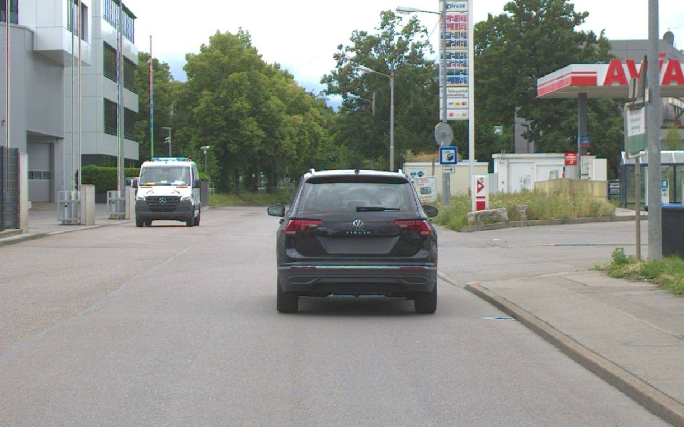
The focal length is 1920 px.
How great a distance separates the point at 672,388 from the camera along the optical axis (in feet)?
44.6

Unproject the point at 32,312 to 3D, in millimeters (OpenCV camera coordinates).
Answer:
(-3578, 1133, 22127)

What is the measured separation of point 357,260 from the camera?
20.4 meters

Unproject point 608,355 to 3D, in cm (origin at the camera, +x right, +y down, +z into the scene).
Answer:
(224, 119, 1618)

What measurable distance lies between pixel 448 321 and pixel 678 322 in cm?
286

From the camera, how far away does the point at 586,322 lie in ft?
63.8

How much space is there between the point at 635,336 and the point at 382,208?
3589 millimetres

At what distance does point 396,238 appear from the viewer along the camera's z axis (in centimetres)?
2030

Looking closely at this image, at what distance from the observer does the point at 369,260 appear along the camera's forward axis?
66.5 feet

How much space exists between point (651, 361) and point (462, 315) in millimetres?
6430

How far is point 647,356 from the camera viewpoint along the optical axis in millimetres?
15889

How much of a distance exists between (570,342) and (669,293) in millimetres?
6226

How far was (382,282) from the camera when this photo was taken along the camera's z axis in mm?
20321

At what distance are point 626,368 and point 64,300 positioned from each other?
1091 centimetres

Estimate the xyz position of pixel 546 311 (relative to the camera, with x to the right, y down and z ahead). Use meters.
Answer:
(2.27, 1.08, 21.32)

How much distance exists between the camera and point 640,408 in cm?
1313

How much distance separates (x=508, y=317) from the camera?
2155 cm

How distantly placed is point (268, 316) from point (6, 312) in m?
3.13
